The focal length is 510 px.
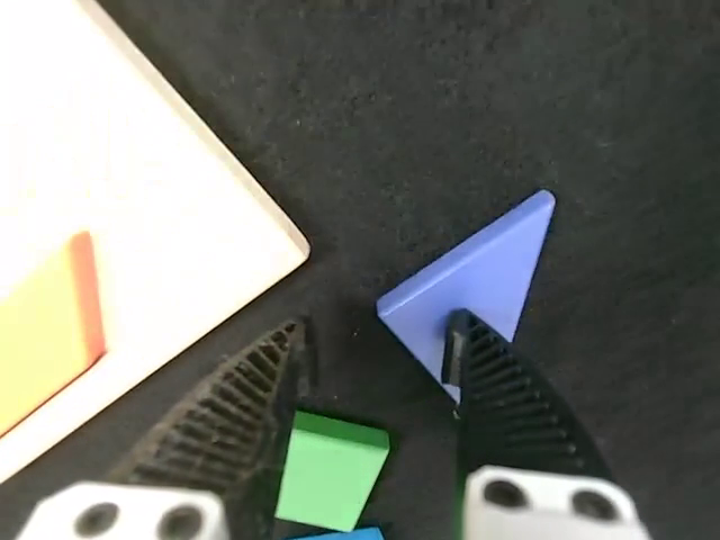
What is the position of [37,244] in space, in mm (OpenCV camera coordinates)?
(-73, -4, 118)

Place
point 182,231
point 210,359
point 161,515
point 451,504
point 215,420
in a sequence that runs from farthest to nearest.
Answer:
point 451,504 → point 210,359 → point 182,231 → point 215,420 → point 161,515

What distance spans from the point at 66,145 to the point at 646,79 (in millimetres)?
121

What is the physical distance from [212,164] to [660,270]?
10.8cm

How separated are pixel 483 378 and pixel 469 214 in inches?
1.49

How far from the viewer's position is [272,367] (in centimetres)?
10.8

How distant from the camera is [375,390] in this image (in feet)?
0.464

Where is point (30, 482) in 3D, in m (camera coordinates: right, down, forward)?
(-0.099, 0.068, 0.157)

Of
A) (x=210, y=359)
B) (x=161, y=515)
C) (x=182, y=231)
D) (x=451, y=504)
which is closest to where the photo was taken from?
(x=161, y=515)

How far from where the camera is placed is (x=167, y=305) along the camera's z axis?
0.125 m

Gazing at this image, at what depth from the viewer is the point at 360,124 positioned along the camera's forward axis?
0.359 ft

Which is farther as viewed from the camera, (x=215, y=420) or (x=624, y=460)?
(x=624, y=460)

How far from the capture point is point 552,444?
0.284 feet

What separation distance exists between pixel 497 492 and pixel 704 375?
0.096 meters

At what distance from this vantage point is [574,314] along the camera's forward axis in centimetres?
13.0

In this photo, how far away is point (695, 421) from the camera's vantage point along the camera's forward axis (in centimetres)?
14.6

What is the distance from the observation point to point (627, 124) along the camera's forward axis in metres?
0.109

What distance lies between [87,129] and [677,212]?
0.132m

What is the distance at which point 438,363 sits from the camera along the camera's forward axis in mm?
134

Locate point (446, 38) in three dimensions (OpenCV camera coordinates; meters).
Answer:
(0.018, -0.044, 0.102)

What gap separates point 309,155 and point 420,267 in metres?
0.038

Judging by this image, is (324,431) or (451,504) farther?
(451,504)

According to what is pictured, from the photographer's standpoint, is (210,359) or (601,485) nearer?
(601,485)
